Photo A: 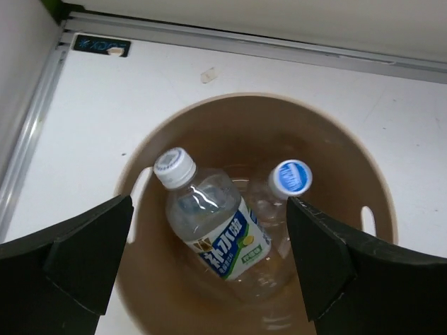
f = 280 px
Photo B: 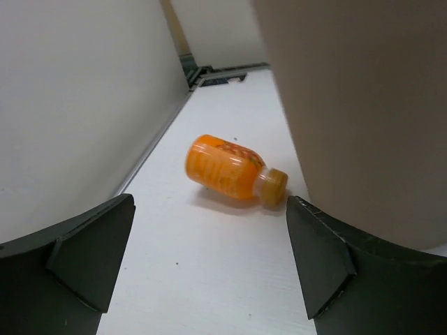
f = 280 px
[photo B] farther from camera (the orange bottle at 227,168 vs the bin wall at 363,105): the orange bottle
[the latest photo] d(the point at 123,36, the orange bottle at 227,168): 37 cm
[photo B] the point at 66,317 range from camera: 9 cm
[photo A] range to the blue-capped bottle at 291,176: 21 cm
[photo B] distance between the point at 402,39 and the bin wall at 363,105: 4 cm
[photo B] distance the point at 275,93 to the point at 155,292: 37 cm
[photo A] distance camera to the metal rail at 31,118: 50 cm
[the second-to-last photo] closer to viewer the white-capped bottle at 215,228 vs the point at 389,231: the point at 389,231
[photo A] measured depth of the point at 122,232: 14 cm
